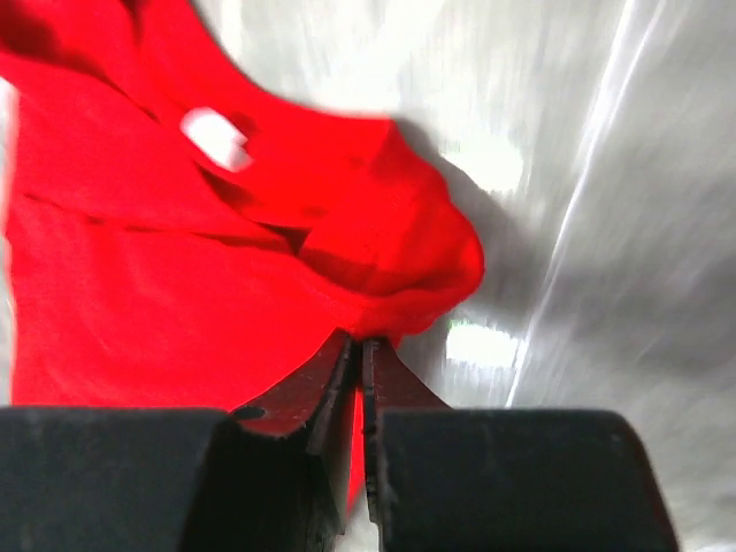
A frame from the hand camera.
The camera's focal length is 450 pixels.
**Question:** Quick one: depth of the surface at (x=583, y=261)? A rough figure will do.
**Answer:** 14 cm

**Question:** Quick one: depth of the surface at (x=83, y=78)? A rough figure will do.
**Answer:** 22 cm

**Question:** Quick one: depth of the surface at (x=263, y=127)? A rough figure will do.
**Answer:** 18 cm

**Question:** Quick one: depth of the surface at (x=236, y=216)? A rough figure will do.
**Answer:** 19 cm

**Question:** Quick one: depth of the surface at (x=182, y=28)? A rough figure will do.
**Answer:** 19 cm

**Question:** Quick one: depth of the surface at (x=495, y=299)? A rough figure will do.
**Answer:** 16 cm

